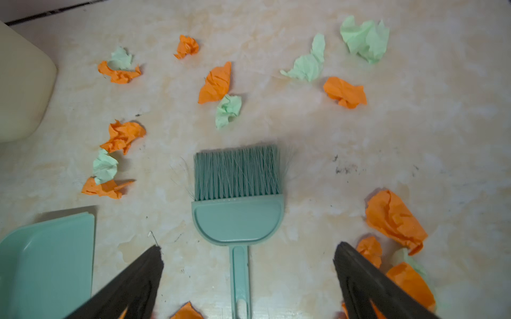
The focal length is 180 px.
Query: Reading the objects left to right like words in a sentence, does the teal dustpan near 46,251 come after or before the teal brush near 238,204?
Result: before
Query: Camera's view: is rightward or leftward the way to push the teal brush near 238,204 so it ends up touching the teal dustpan near 46,251?
Result: leftward
